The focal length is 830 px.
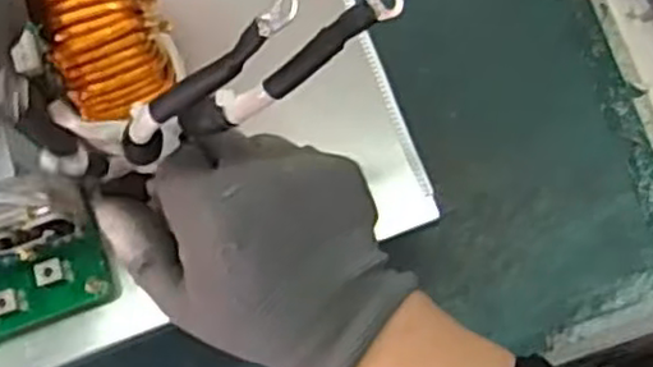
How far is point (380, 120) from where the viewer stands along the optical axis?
0.415 metres

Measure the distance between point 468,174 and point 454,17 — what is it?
111mm

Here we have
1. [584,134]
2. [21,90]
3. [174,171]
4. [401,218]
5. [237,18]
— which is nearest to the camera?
[21,90]

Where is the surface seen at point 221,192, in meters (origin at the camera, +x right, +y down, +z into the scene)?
(-0.041, 0.003, 0.334)

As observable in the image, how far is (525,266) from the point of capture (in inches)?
19.88

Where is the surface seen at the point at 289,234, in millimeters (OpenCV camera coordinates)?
(-14, 20, 334)

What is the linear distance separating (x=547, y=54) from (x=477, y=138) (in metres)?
0.076

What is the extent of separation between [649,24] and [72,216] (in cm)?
38.3

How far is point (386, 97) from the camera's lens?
0.418 metres

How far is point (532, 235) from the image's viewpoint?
509mm

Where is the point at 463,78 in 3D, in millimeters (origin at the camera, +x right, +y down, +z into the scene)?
(91, -70, 543)

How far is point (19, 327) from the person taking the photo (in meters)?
0.394

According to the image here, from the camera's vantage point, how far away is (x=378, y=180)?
41.3 centimetres

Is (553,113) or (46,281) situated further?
(553,113)

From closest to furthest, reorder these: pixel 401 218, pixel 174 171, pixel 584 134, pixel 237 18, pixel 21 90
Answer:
pixel 21 90 < pixel 174 171 < pixel 401 218 < pixel 237 18 < pixel 584 134

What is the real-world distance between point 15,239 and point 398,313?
0.553 ft

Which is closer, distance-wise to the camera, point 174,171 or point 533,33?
point 174,171

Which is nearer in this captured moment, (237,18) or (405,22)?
(237,18)

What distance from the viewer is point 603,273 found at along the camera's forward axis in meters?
0.500

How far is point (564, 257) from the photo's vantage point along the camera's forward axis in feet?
1.650

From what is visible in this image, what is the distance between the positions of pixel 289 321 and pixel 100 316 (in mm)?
194

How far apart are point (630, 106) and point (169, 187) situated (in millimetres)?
318

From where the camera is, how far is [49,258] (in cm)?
39.0
